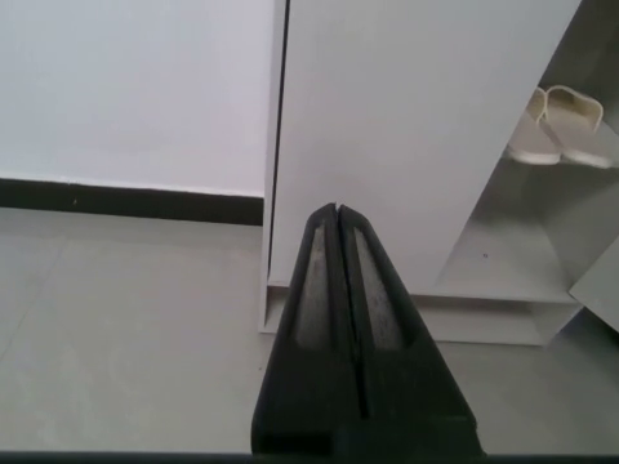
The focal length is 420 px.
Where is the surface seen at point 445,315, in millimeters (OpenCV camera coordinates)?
(241, 147, 742)

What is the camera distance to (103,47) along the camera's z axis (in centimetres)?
62.6

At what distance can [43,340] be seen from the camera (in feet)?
2.079

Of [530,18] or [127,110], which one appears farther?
[127,110]

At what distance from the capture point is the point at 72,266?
730 mm

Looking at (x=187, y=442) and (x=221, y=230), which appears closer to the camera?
(x=187, y=442)

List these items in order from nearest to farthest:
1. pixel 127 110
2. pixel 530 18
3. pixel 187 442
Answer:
pixel 530 18 < pixel 187 442 < pixel 127 110

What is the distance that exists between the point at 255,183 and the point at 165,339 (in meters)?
0.321

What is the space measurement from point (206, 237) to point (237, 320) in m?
0.192

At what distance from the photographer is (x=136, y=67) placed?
64.8 centimetres

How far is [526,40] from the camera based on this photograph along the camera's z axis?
0.372 meters

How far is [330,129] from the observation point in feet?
1.385

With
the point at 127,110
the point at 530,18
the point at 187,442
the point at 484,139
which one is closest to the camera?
the point at 530,18

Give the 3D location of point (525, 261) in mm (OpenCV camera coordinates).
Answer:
(354, 48, 688)

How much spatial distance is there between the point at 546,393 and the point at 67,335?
781 mm

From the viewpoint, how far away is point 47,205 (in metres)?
0.797

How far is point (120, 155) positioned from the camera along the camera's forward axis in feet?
2.459

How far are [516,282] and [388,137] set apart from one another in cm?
37.6

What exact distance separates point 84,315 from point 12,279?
6.09 inches

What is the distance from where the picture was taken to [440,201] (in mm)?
499

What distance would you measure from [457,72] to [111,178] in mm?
645

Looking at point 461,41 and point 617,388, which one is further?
point 617,388

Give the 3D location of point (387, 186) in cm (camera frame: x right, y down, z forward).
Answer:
(8.8, -5.2, 47.7)
